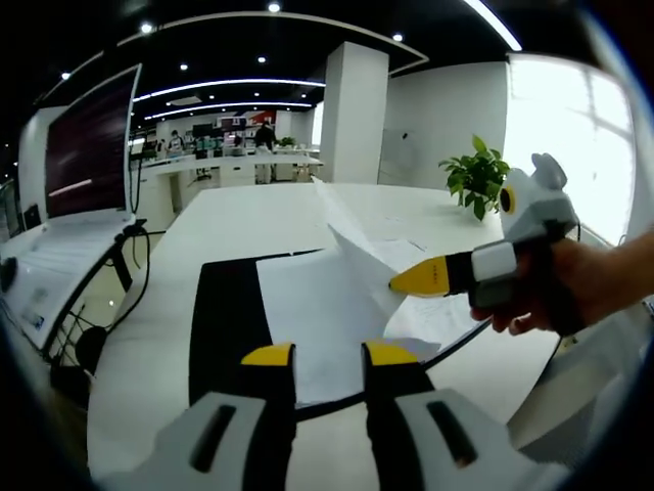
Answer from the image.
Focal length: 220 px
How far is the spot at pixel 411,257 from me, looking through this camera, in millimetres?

approx. 450 millimetres

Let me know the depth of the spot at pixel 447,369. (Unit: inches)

approx. 8.3 inches

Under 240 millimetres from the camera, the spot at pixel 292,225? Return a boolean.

false

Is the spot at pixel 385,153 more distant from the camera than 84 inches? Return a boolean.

true

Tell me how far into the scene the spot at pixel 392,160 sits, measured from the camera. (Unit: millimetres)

approx. 3409 millimetres

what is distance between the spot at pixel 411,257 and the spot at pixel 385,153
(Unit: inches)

approx. 142.2 inches

